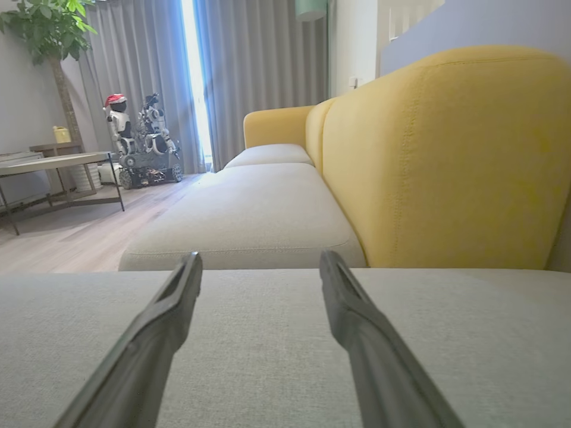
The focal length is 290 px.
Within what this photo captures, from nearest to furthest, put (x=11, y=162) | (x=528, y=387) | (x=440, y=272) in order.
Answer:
(x=528, y=387) < (x=440, y=272) < (x=11, y=162)

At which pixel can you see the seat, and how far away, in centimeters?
(257,356), 25.4 centimeters

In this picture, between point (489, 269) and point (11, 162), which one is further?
point (11, 162)

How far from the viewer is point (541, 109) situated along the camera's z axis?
477 mm

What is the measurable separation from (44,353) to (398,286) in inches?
16.03

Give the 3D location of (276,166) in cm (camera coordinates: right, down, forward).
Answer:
(-4.7, -22.8, 145.0)

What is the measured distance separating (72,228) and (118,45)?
2.69 meters

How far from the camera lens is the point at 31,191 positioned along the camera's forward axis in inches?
88.46

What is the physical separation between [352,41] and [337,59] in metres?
0.66

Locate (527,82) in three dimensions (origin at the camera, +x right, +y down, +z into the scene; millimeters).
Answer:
(361, -197, 474)

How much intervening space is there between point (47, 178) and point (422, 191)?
9.966ft

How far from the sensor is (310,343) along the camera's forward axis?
0.27 metres

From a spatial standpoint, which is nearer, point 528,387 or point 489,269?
point 528,387

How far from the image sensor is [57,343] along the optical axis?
274 mm

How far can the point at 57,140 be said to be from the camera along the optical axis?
2.65 metres

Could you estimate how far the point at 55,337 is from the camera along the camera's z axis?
0.28 m

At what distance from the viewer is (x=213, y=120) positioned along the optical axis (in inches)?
144.15

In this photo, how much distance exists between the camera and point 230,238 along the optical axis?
639 millimetres
